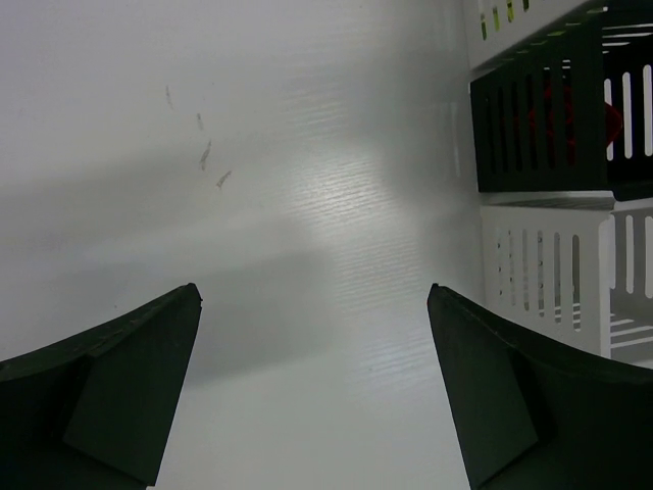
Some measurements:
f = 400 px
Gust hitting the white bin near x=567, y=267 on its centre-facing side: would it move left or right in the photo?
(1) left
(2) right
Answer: (2)
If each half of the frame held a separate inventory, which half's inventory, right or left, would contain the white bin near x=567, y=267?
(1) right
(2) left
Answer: (1)
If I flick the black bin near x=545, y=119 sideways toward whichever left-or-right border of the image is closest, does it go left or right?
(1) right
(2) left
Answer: (1)
